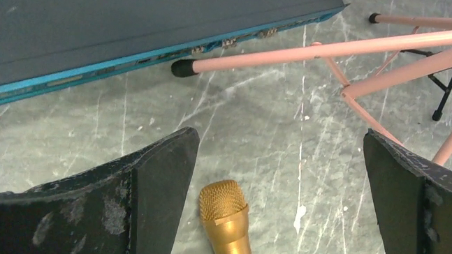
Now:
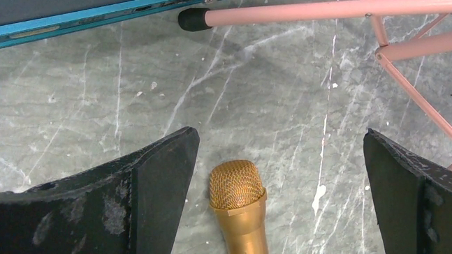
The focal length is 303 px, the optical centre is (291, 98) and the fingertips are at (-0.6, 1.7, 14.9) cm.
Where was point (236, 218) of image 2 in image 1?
[222, 227]
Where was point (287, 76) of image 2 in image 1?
[263, 111]
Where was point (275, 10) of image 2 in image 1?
[250, 57]
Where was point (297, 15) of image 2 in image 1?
[267, 59]
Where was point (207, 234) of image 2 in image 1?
[198, 249]
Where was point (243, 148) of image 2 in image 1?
[228, 172]
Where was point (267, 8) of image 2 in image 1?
[244, 56]
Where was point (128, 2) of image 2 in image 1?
[133, 55]
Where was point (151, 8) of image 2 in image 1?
[150, 61]
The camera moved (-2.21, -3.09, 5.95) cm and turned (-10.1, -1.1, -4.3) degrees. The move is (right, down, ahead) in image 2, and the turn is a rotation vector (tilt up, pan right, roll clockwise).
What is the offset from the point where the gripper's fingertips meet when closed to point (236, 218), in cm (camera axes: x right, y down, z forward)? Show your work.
Same point in image 1: (222, 227)
Lens distortion: small
Without the rotation = (222, 227) rotated by (10.1, 1.1, 4.3) degrees = (225, 163)
Parallax in y = 163 - 218 = -55 px
Pixels from centre = 163 - 98 = 65 px
Depth = (focal length × move down - pixels from centre × move ahead) / parallax = (303 × (-3.09) - 65 × 5.95) / (-55) = (-936.27 - 386.75) / (-55) = -1323.02 / (-55) = 24.1 cm
Right of the camera ≈ -4.5 cm
Down from the camera ≈ 9.6 cm
From the fingertips = (right, down, depth) - fingertips = (-4.5, 9.6, 24.1) - (-0.6, 1.7, 14.9) = (-3.9, 7.9, 9.2) cm
Between the fingers? no
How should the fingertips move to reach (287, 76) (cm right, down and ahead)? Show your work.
Same point in image 1: (263, 111)
Lens distortion: small
Without the rotation = (263, 111) rotated by (10.1, 1.1, 4.3) degrees = (270, 55)
Parallax in y = 55 - 76 = -21 px
Pixels from centre = 55 - 98 = -43 px
Depth = (focal length × move down - pixels from centre × move ahead) / parallax = (303 × (-3.09) - (-43) × 5.95) / (-21) = (-936.27 - (-255.85)) / (-21) = -680.42 / (-21) = 32.4 cm
Right of the camera = (x - centre x) × depth / focal length = (287 - 291) × 32.4 / 303 = -0.4 cm
Down from the camera = (y - centre y) × depth / focal length = (76 - 98) × 32.4 / 303 = -2.4 cm
From the fingertips = (right, down, depth) - fingertips = (-0.4, -2.4, 32.4) - (-0.6, 1.7, 14.9) = (0.2, -4.1, 17.5) cm
Between the fingers? no
